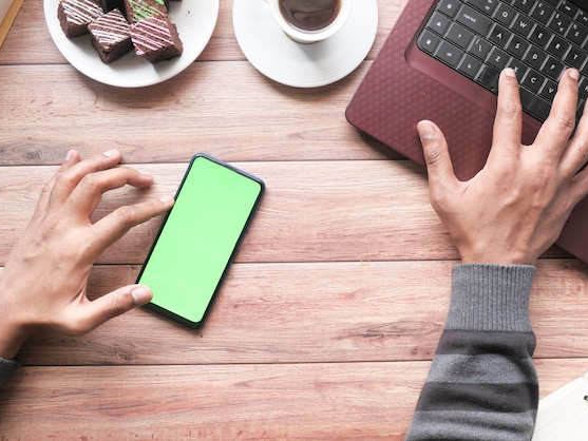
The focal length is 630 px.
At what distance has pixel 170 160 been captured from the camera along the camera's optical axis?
923 millimetres

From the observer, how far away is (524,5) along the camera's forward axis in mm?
857

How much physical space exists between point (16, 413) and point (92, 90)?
481 millimetres

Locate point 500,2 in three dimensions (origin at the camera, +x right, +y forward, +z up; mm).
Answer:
(280, 859, 295)

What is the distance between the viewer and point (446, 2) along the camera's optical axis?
86 cm

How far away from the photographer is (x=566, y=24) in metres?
0.86

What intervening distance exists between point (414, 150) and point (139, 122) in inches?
15.7

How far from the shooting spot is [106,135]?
0.92 m

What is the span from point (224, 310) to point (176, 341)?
0.08 m

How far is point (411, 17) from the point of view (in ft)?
2.86

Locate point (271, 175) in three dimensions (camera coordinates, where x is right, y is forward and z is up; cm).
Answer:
(-3, 93, 7)

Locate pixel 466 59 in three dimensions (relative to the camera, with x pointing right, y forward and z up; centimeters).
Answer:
(23, 87, 22)

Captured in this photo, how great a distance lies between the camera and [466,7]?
0.86 meters

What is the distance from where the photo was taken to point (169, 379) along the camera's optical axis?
2.99 ft

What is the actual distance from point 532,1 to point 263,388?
65 centimetres

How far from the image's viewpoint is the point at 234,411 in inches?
35.8

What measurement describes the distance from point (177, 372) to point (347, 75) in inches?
19.5

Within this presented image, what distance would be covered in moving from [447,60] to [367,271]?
31cm
